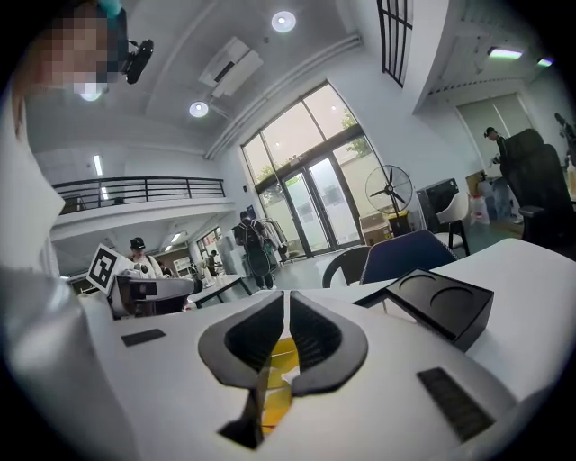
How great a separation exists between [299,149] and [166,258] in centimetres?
730.0

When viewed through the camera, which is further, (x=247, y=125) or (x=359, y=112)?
(x=247, y=125)

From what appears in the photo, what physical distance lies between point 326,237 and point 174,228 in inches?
202.96

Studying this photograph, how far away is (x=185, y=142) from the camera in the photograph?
12.365 feet

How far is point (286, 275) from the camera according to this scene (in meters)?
3.261

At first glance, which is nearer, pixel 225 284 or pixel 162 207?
pixel 225 284

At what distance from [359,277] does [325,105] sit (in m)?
4.111

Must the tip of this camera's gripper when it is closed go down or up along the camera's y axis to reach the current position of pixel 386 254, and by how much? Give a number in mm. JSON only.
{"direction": "down", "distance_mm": 78}

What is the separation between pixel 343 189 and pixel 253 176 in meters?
2.895

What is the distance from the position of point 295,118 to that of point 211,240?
5.964 metres

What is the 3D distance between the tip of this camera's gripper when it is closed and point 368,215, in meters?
2.969

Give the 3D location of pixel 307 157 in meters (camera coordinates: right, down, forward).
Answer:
(0.497, -1.791, 3.378)

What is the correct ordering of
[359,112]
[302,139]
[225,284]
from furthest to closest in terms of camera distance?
[302,139]
[359,112]
[225,284]

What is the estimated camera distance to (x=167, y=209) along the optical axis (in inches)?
111.59

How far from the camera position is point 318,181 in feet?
11.236

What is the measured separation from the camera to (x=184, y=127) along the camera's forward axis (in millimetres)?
3563

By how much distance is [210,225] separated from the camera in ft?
17.981

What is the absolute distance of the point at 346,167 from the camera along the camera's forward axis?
3030 millimetres

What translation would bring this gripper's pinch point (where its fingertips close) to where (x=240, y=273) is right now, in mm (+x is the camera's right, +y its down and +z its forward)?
(-1592, 1568, 4195)

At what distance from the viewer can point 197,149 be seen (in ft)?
13.675

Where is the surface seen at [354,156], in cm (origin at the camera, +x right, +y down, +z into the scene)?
(157.0, -164.5, 289.1)

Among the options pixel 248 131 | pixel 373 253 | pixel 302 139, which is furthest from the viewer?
pixel 248 131

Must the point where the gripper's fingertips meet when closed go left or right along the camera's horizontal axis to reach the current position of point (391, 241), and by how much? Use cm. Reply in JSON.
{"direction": "right", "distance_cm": 46.7}

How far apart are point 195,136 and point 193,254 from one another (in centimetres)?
532.7

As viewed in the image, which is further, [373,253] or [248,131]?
[248,131]

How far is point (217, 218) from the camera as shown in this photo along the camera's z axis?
5.112 meters

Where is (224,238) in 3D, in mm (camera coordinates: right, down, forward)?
(-2251, 466, 4544)
